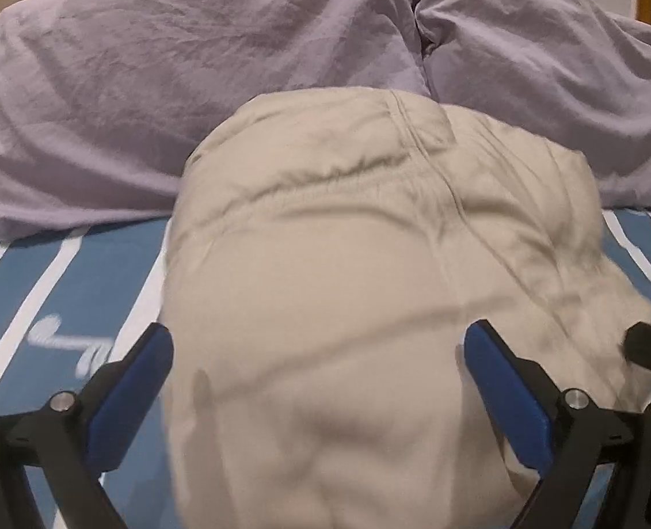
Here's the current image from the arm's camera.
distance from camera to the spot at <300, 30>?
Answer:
About 29.0cm.
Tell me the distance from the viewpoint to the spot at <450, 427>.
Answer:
About 9.6cm.
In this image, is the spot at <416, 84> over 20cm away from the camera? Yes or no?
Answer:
Yes.
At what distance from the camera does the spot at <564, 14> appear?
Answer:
About 26.1cm.
